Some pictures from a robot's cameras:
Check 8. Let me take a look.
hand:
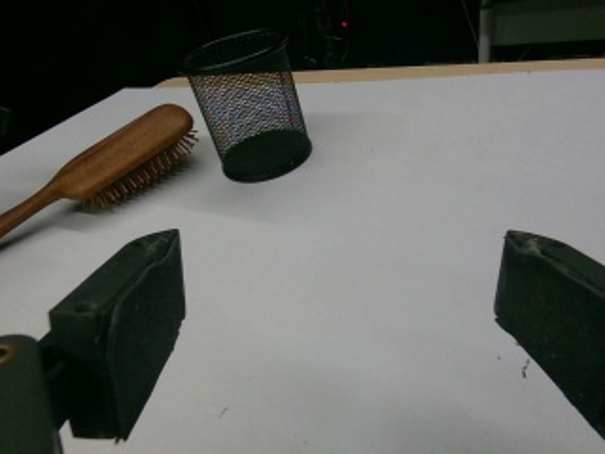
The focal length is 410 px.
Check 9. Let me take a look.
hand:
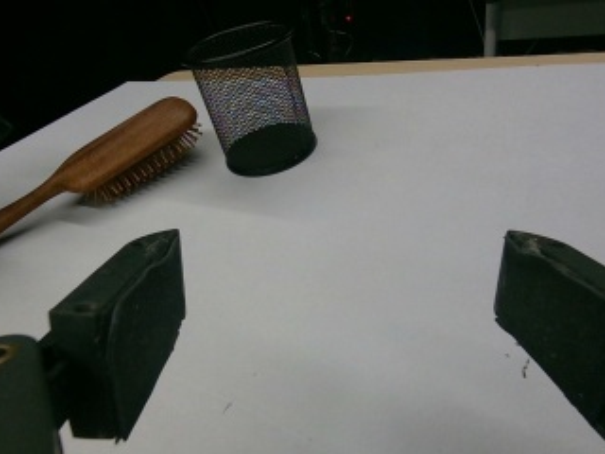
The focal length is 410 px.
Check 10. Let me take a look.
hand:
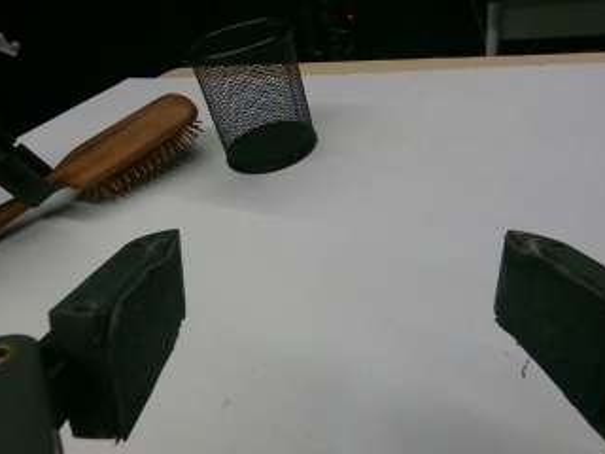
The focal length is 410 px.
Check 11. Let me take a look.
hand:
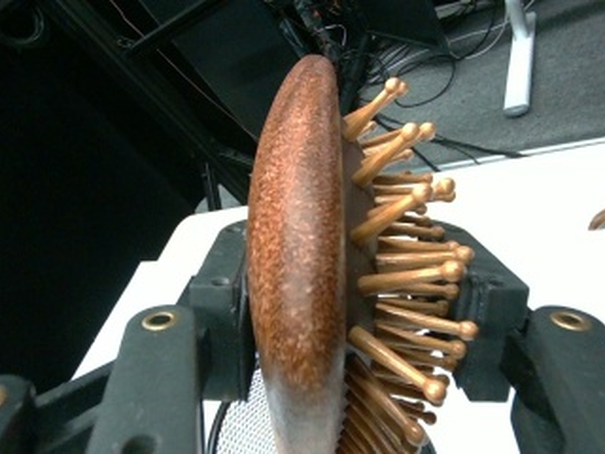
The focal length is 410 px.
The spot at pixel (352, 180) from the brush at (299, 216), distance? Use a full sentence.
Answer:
The spot at pixel (352, 180) and the brush at (299, 216) are 25 mm apart.
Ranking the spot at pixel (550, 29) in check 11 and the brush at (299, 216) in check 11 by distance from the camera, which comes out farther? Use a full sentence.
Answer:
Between the brush at (299, 216) in check 11 and the spot at pixel (550, 29) in check 11, the one that lies farther from the camera is the spot at pixel (550, 29) in check 11.
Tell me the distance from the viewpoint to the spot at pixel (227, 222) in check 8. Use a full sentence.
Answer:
The distance from the camera to the spot at pixel (227, 222) in check 8 is 308 mm.
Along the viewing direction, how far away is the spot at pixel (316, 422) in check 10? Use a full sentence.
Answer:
The spot at pixel (316, 422) in check 10 has a depth from the camera of 172 mm.
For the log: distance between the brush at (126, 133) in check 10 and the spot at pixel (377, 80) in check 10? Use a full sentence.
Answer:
Going straight from the brush at (126, 133) in check 10 to the spot at pixel (377, 80) in check 10 covers 262 mm.
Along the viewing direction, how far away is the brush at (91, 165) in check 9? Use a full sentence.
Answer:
The camera sees the brush at (91, 165) in check 9 at a depth of 340 mm.
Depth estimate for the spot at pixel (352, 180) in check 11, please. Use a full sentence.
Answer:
The spot at pixel (352, 180) in check 11 appears at a camera distance of 86 mm.
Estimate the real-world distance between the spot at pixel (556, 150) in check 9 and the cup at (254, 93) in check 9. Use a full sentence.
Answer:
Taking depth into account, the spot at pixel (556, 150) in check 9 and the cup at (254, 93) in check 9 are 215 mm apart.
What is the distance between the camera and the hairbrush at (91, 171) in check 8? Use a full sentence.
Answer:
Seen from the camera, the hairbrush at (91, 171) in check 8 lies at a depth of 341 mm.
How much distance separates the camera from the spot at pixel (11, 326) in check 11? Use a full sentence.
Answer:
Along the camera's viewing axis, the spot at pixel (11, 326) in check 11 is 1088 mm out.
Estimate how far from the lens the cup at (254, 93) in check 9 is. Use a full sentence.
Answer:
The distance between the lens and the cup at (254, 93) in check 9 is 297 mm.
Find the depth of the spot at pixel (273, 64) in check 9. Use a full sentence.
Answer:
The spot at pixel (273, 64) in check 9 has a depth from the camera of 291 mm.
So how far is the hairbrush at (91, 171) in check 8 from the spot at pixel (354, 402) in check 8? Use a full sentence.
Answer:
Measured point to point, the hairbrush at (91, 171) in check 8 and the spot at pixel (354, 402) in check 8 are 284 mm apart.
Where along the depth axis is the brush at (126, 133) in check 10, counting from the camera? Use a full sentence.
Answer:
The distance between the lens and the brush at (126, 133) in check 10 is 353 mm.
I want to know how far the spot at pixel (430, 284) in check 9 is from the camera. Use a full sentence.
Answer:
The z-distance from the camera to the spot at pixel (430, 284) in check 9 is 217 mm.
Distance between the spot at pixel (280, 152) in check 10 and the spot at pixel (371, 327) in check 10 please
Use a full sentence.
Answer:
Going straight from the spot at pixel (280, 152) in check 10 to the spot at pixel (371, 327) in check 10 covers 177 mm.
